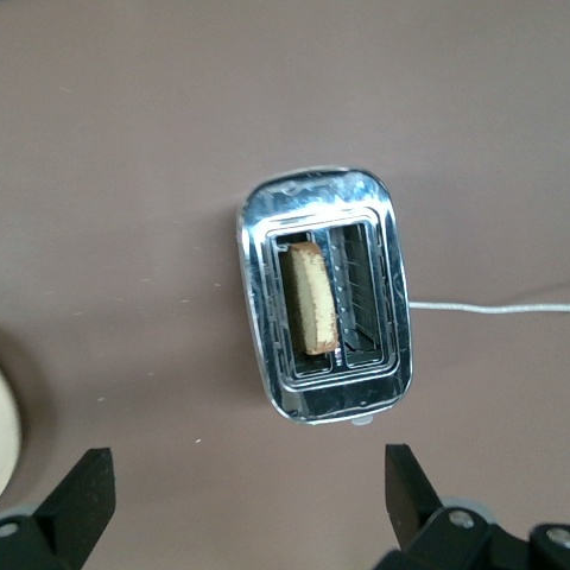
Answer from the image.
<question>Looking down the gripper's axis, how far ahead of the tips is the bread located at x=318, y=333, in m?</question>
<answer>0.237 m from the fingertips.</answer>
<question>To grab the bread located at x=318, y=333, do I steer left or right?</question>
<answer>Should be right.</answer>
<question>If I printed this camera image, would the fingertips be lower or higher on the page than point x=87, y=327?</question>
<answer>The fingertips are lower in the camera image.</answer>
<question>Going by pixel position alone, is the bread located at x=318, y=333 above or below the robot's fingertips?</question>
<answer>The bread located at x=318, y=333 appears above the robot's fingertips in the photo.</answer>
